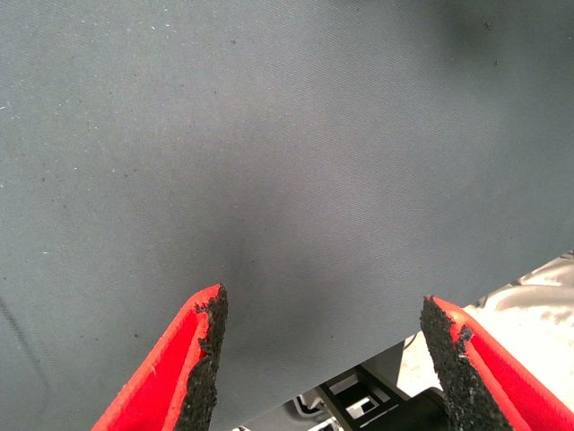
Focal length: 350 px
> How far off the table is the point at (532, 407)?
13.8 cm
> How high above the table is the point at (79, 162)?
0.0 cm
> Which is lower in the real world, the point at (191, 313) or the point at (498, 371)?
the point at (191, 313)
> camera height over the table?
18.0 cm
